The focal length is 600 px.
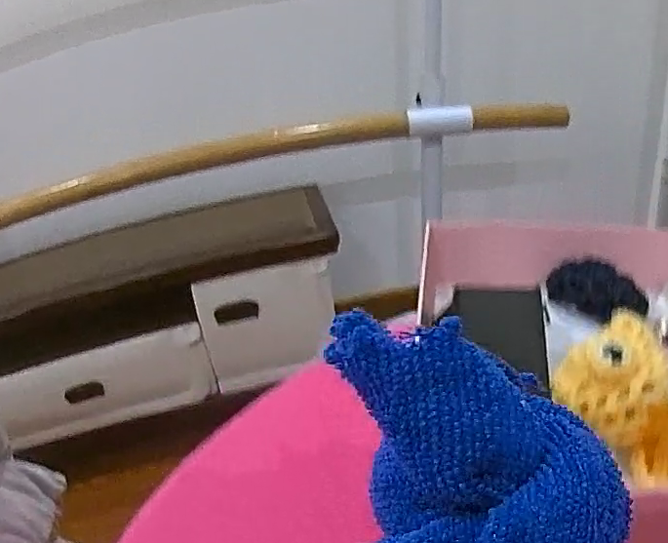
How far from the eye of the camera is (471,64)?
4.796 feet

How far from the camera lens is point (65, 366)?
4.047 ft

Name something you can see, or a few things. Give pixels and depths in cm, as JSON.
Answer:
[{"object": "royal-blue knitted cloth", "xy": [475, 515], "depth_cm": 8.8}]

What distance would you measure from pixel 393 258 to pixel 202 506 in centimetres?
142.9

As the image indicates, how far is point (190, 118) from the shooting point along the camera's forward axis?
1.399 m

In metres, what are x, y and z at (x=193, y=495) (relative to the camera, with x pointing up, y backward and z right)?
(-0.107, -0.285, -0.074)

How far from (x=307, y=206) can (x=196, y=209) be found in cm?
28.8

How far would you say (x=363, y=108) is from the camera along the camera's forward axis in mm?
1464

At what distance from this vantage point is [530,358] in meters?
0.301

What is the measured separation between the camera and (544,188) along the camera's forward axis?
1.671 m

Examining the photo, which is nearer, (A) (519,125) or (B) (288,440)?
(B) (288,440)

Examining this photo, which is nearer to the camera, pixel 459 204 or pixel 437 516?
pixel 437 516

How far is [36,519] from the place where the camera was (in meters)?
0.569

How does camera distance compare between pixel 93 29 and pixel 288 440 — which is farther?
pixel 93 29

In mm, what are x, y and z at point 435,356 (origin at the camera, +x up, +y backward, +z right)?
(-13, -89, 15)

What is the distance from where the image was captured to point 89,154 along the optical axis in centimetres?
138.4

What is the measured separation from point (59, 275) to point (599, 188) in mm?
1479

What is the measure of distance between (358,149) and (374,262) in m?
0.333
